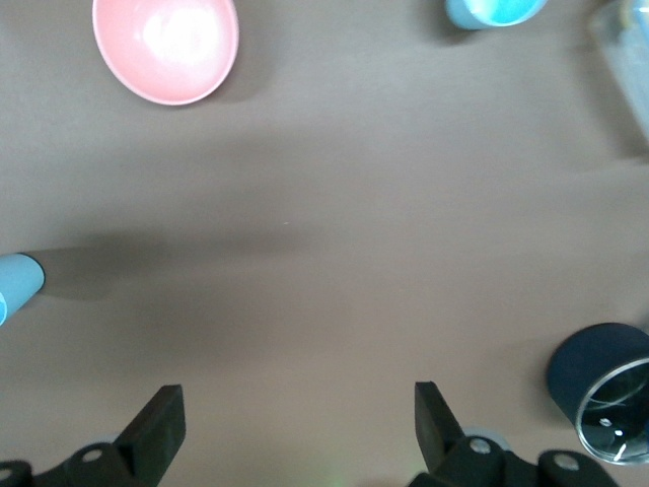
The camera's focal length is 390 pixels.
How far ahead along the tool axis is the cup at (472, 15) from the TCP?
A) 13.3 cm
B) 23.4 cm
B
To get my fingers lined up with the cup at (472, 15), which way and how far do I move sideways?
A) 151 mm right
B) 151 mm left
A
